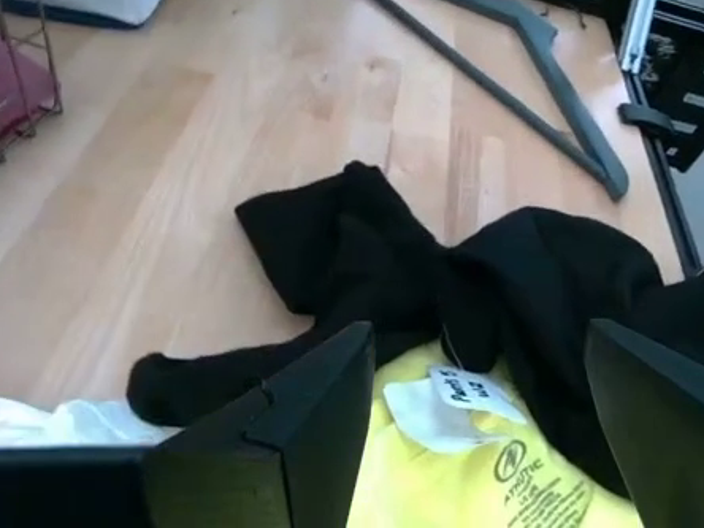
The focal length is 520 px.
- Is the distance from the gripper's pointing line to the black cloth @ (457, 281) more than 3 centimeters? Format: JSON
- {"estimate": true}
- Give the horizontal direction the yellow cloth @ (476, 468) has to move in to be centred in the image. Format: JSON
- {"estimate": "left"}
- Gripper should back off from the yellow cloth @ (476, 468). Down or up in the image? Format: JSON
- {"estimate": "up"}
